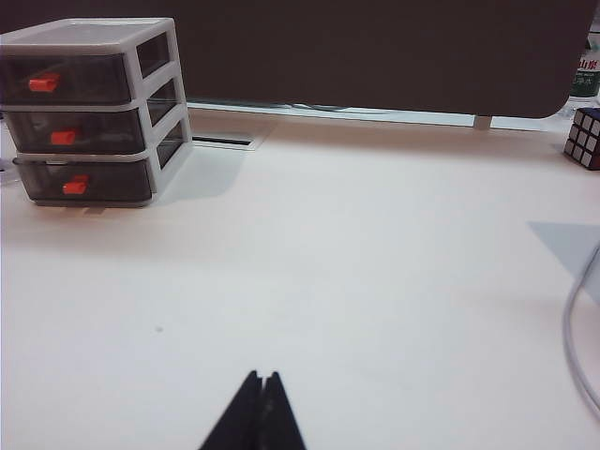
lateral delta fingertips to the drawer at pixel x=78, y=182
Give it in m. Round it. left 0.22 m
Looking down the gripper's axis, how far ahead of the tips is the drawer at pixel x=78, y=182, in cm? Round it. about 32 cm
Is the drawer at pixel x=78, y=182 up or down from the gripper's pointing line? down
